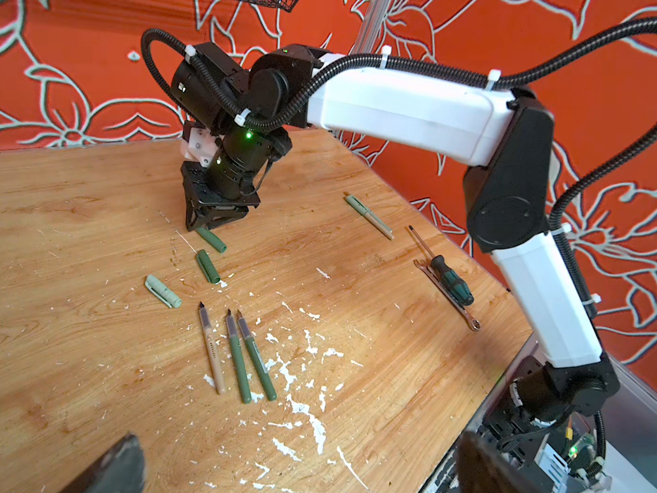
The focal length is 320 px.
**Question:** In which direction and by how much should the end effector translate sideways to align with the dark green pen cap located at <204, 260>?
A: 13.0 centimeters to the right
B: 13.0 centimeters to the left
**Answer:** B

**Question:** Guess how far the dark green pen cap located at <204, 260> is from the lens.
A: 129.7 centimeters
B: 28.8 centimeters
C: 78.5 centimeters
D: 47.5 centimeters
**Answer:** D

